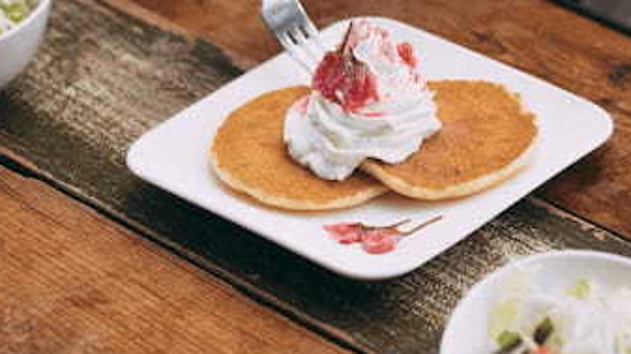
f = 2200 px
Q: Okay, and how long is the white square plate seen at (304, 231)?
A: Tip to tip, the white square plate seen at (304, 231) measures about 22.5 cm.
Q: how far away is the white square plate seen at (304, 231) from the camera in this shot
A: Seen from the camera, the white square plate seen at (304, 231) lies at a depth of 99.1 cm.
